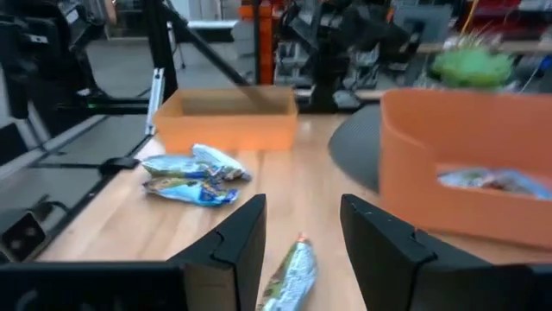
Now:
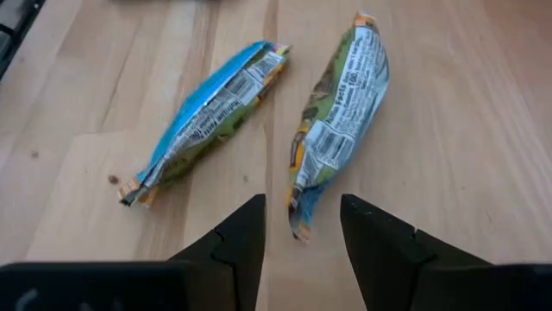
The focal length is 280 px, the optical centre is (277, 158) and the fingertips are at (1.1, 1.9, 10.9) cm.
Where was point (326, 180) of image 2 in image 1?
out of view
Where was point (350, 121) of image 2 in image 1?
[291, 299]
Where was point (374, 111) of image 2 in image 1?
[306, 294]
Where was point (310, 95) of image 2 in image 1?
[268, 281]
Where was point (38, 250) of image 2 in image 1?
out of view
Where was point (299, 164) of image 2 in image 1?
out of view
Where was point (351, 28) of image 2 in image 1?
[295, 243]
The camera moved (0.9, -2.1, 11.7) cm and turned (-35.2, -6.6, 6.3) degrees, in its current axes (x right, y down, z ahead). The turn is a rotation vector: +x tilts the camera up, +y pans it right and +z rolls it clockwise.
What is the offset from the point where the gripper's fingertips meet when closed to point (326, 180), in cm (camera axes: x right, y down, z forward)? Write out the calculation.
Match in image 1: out of view, so can't triangulate
Depth: about 12.8 cm
Right of the camera = (x - centre x) * depth / focal length = (326 - 277) * 12.8 / 280 = 2.2 cm
Down from the camera = (y - centre y) * depth / focal length = (180 - 158) * 12.8 / 280 = 1.0 cm
Offset = (right, down, depth) - fingertips = (2.2, 1.0, 12.8) - (1.1, 1.9, 10.9) = (1.1, -0.9, 1.9) cm
Between the fingers? no
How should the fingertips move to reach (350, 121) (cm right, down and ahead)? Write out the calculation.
Match in image 1: (291, 299)
Lens distortion: small
Without the rotation = (291, 299) rotated by (35.2, 6.6, -6.3) degrees = (327, 113)
Shift in x = 327 - 350 = -23 px
Pixels from centre = 327 - 277 = 50 px
Depth = (focal length * move right - pixels from centre * move ahead) / shift = (280 * 0.9 - 50 * 11.7) / (-23) = (252 - 585) / (-23) = -333 / (-23) = 14.5 cm
Right of the camera = (x - centre x) * depth / focal length = (350 - 277) * 14.5 / 280 = 3.8 cm
Down from the camera = (y - centre y) * depth / focal length = (121 - 158) * 14.5 / 280 = -1.9 cm
Offset = (right, down, depth) - fingertips = (3.8, -1.9, 14.5) - (1.1, 1.9, 10.9) = (2.7, -3.8, 3.6) cm
Between the fingers? no
